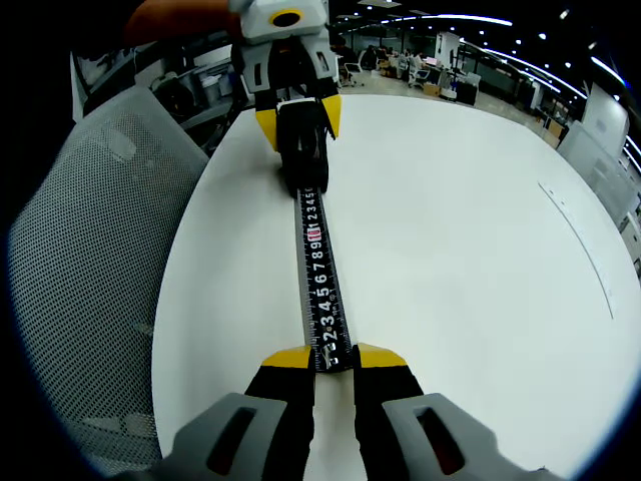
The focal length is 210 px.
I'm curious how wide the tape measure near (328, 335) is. about 2.6cm
